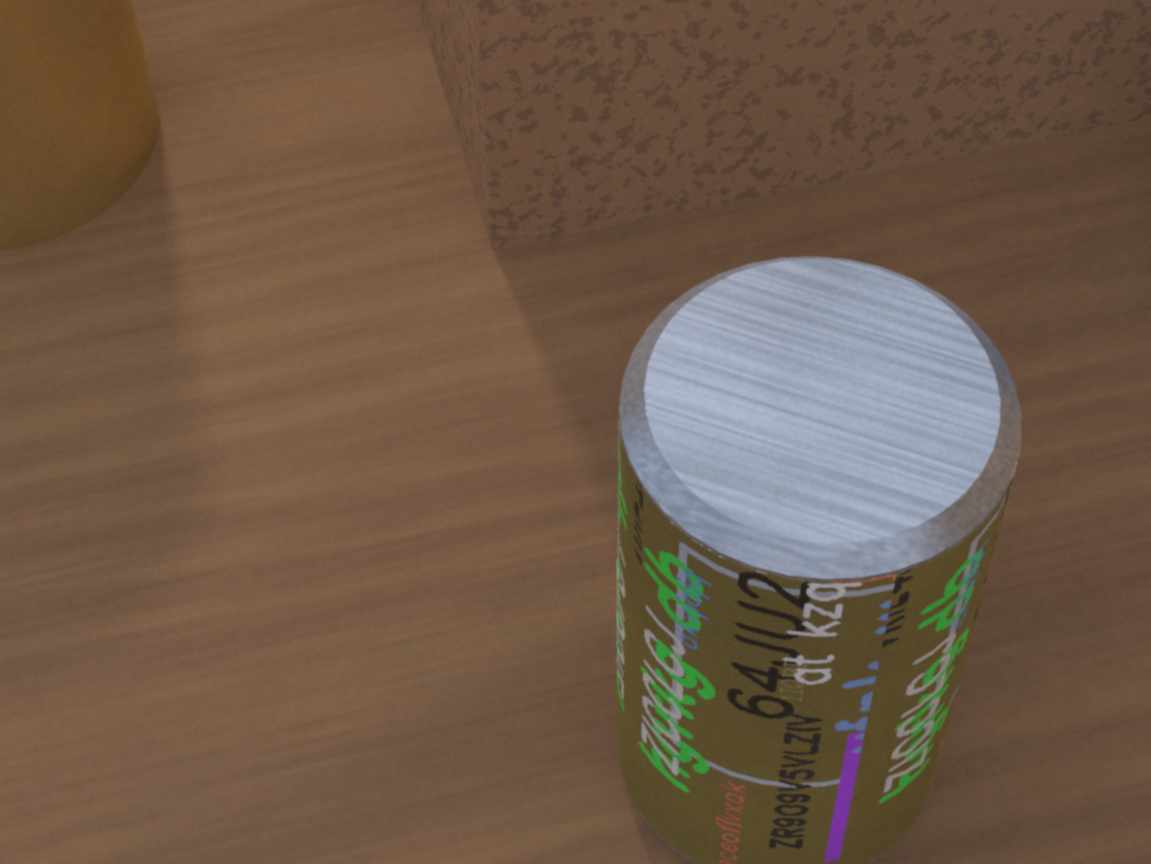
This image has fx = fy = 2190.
Input: What's the distance to the can seen at (802, 555) from the camera position?
(A) 34.1 centimetres
(B) 9.8 centimetres
(C) 18.2 centimetres
Output: (A)
Input: Tell me if the surface at (965, 437) is farther away than the surface at (351, 24).
(A) Yes
(B) No
Output: (B)
Input: How much farther from the viewer is the surface at (895, 25) than the surface at (666, 697)?
(A) 8.1 centimetres
(B) 5.6 centimetres
(C) 3.9 centimetres
(D) 11.6 centimetres
Output: (D)
Input: Determine whether the surface at (601, 707) or the surface at (549, 267) is closer to the camera.
(A) the surface at (549, 267)
(B) the surface at (601, 707)
Output: (B)
Input: Where along the depth axis is the surface at (754, 832), counting from the camera?
(A) 59.1 centimetres
(B) 84.3 centimetres
(C) 41.5 centimetres
Output: (C)
Input: Measure how far the surface at (895, 25) and the can seen at (802, 555) are from each other.
(A) 34.6 centimetres
(B) 12.4 centimetres
(C) 20.8 centimetres
Output: (C)
